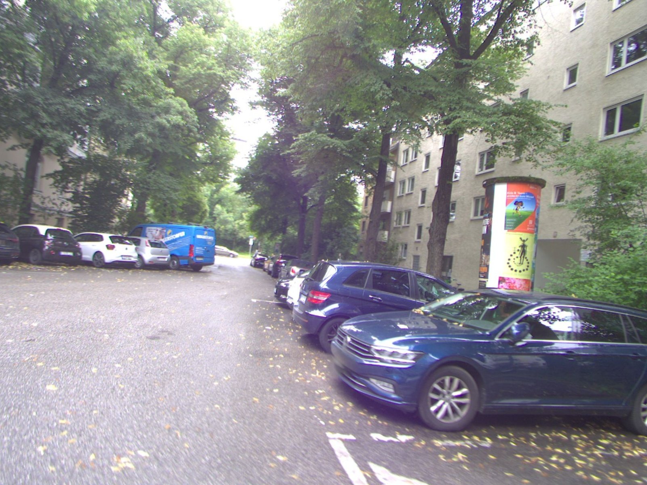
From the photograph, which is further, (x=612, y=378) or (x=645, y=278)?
(x=645, y=278)

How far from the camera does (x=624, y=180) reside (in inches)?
341

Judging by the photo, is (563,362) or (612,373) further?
(612,373)

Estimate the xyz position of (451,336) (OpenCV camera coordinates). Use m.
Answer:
(1.29, 0.93, 4.10)

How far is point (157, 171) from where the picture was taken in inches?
967

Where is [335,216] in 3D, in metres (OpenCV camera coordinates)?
(1.19, -2.75, 43.49)

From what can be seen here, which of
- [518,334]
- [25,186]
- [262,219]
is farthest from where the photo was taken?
[262,219]

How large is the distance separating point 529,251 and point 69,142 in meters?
15.9

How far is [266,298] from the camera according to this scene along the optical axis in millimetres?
13222

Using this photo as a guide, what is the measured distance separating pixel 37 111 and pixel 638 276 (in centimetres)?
1780

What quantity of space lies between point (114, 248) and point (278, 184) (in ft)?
68.2

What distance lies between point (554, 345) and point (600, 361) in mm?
656

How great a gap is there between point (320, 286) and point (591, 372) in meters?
3.71

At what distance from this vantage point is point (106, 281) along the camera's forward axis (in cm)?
1141

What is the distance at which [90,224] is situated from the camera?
20494 mm

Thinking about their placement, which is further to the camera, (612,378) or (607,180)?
(607,180)

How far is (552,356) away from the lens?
4338 mm

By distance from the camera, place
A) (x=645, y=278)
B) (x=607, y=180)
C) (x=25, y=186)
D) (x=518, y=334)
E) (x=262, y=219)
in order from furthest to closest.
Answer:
(x=262, y=219), (x=25, y=186), (x=607, y=180), (x=645, y=278), (x=518, y=334)

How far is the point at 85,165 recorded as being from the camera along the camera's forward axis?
2011 centimetres

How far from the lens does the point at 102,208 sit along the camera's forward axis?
20.3 m

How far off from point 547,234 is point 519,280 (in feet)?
36.8

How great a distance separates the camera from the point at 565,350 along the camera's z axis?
14.5 ft

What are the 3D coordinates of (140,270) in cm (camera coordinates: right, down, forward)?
(-784, 118, 1672)
